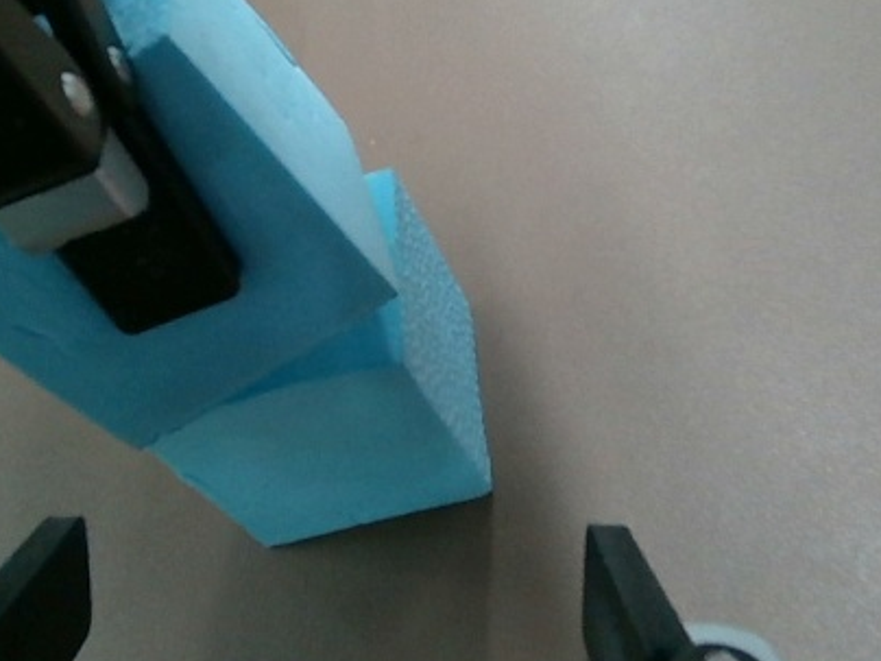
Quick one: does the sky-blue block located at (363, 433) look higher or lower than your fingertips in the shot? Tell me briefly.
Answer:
In the shot, the sky-blue block located at (363, 433) appears higher than the fingertips.
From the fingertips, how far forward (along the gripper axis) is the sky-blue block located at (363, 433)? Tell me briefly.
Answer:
Roughly 2.1 centimeters.
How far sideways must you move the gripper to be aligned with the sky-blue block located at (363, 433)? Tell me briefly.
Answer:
About 0.3 centimeters right.
